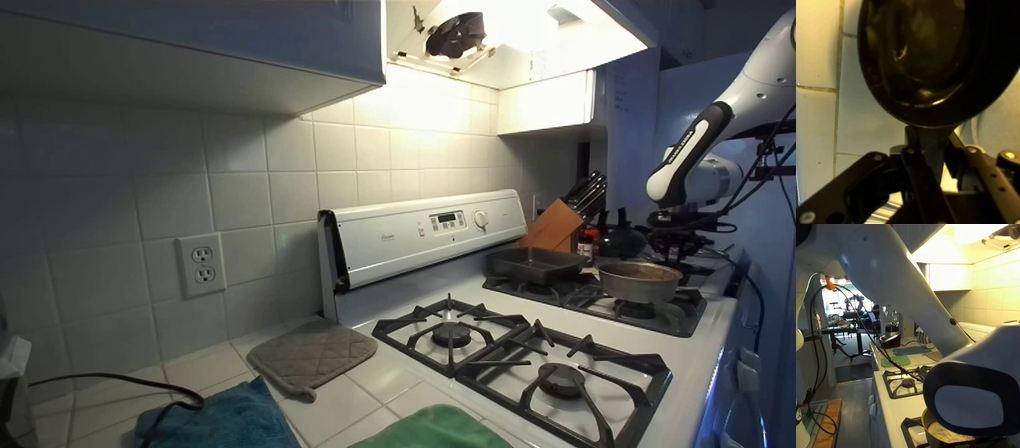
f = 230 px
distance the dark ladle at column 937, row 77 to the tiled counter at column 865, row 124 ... 0.074 metres
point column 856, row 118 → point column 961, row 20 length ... 0.109 metres
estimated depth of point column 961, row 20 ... 0.151 metres
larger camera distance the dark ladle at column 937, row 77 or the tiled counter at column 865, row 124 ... The tiled counter
